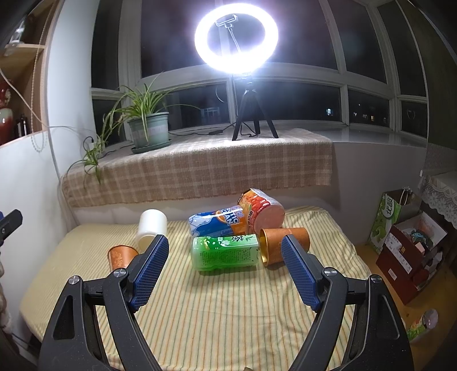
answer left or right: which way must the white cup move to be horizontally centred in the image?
Right
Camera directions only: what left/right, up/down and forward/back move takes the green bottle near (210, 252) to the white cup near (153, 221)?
Left 138 mm, up 36 mm, forward 88 mm
